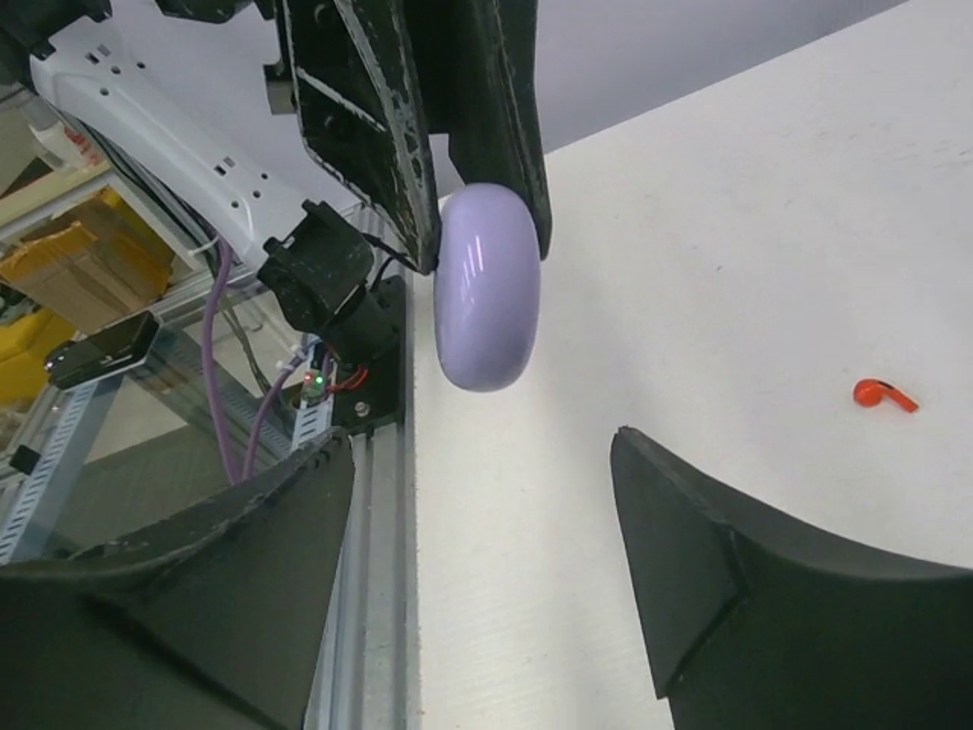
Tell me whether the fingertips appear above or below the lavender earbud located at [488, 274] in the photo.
Below

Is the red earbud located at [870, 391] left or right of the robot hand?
Right

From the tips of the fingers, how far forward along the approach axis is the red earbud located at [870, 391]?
Approximately 130 millimetres

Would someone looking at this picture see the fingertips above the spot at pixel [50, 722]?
Yep

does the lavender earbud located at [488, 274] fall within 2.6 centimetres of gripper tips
Nope

